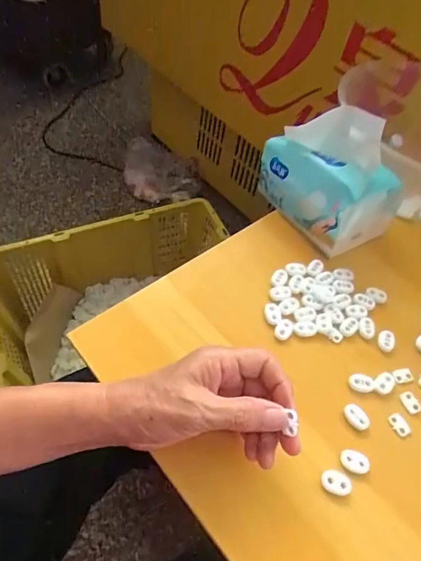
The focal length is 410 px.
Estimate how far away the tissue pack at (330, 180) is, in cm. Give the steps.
Opposite edges: (258, 178), (384, 129)
Physical size ≈ 14.8 cm
Size in pixels = √((384 - 258)² + (178 - 129)²) = 135 px
Distance = focal length × physical size / size in pixels = 410 × 14.8 / 135 = 44.9 cm
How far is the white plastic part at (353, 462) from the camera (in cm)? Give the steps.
Opposite edges: (340, 462), (369, 462)
Physical size ≈ 2.3 cm
Size in pixels = 369 - 340 = 29 px
Distance = focal length × physical size / size in pixels = 410 × 2.3 / 29 = 32.5 cm
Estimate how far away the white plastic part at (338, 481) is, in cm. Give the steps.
Opposite edges: (321, 483), (351, 483)
Physical size ≈ 2.4 cm
Size in pixels = 351 - 321 = 30 px
Distance = focal length × physical size / size in pixels = 410 × 2.4 / 30 = 32.8 cm
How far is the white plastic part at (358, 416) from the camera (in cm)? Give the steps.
Opposite edges: (347, 405), (366, 430)
Physical size ≈ 2.7 cm
Size in pixels = √((366 - 347)² + (430 - 405)²) = 31 px
Distance = focal length × physical size / size in pixels = 410 × 2.7 / 31 = 35.7 cm
